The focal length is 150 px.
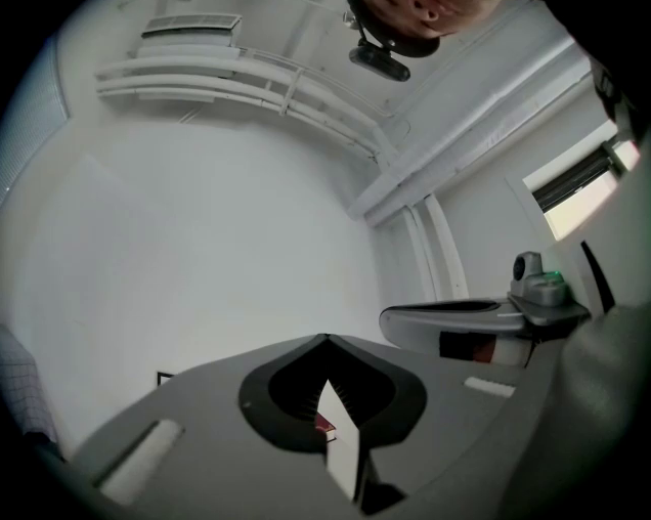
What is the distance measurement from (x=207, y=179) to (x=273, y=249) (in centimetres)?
64.2

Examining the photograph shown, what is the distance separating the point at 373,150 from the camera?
1.335 m

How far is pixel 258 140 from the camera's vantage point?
3.544 feet

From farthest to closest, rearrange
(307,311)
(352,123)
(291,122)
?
(291,122), (352,123), (307,311)

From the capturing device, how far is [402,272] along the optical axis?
1309 mm

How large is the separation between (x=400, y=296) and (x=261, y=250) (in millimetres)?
1154

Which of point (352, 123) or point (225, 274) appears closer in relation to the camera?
point (225, 274)

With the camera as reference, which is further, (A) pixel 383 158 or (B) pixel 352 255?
(A) pixel 383 158

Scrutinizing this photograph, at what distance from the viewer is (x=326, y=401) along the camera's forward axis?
0.683 meters

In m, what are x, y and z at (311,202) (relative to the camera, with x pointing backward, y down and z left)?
(-1.112, -0.433, 0.103)

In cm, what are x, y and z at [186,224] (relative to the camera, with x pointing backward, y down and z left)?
(-65.0, -18.8, 73.6)

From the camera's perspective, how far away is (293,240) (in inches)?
36.76

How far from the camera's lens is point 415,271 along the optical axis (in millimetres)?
1216

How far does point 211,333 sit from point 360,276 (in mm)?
957

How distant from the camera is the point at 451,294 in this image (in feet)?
2.648

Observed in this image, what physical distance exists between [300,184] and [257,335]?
105.7 centimetres

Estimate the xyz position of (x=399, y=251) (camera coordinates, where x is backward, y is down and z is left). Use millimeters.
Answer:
(-1372, -82, -697)

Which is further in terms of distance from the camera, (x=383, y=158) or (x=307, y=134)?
(x=307, y=134)

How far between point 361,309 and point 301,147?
1529mm

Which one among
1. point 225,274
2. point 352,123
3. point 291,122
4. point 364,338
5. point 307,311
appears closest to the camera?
point 225,274

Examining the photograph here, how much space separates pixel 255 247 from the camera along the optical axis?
0.803 metres

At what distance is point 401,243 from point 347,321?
2.988ft

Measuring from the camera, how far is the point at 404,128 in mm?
1186
